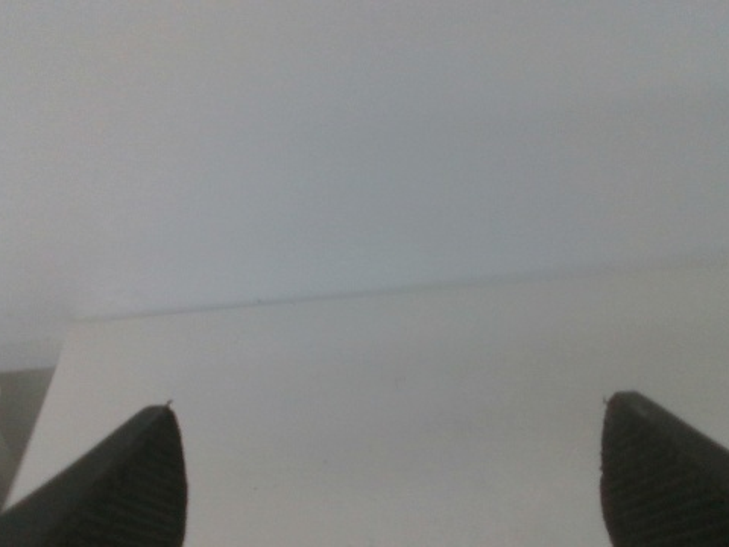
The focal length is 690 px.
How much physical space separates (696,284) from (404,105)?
1.134 ft

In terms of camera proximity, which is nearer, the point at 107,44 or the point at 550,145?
the point at 107,44

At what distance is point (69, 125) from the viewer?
0.56 meters

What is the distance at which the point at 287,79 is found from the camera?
1.811ft

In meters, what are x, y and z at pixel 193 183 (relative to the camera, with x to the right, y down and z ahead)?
(-0.147, -0.078, 0.597)

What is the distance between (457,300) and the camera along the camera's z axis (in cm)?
67.0

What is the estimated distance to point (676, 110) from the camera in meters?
0.60

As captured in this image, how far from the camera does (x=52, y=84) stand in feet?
1.76

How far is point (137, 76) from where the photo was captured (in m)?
0.54

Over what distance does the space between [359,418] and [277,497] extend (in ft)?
0.31

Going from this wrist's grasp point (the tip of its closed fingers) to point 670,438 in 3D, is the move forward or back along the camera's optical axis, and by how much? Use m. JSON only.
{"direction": "back", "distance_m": 0.023}

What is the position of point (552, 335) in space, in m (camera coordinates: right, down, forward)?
(0.171, 0.056, 0.623)

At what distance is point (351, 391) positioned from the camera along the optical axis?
573mm

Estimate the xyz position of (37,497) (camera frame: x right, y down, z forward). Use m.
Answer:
(-0.042, 0.029, 0.089)

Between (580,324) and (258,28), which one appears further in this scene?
(580,324)

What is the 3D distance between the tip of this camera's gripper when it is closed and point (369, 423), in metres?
0.43

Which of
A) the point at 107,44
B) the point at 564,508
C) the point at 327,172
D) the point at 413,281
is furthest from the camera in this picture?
the point at 413,281

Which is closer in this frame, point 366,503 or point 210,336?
point 366,503

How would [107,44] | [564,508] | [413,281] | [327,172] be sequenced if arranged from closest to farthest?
[564,508] → [107,44] → [327,172] → [413,281]

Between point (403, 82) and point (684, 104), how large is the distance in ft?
0.82

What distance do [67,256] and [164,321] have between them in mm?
104

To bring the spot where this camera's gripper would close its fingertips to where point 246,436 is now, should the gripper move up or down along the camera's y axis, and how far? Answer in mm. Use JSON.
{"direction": "down", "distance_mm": 98}

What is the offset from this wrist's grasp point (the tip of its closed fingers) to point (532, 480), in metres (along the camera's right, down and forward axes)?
(0.115, 0.120, 0.375)

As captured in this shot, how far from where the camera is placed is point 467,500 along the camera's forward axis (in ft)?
1.57

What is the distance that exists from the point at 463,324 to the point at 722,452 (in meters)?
0.55

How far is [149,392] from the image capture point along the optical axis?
582mm

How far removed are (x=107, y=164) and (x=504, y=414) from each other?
1.267ft
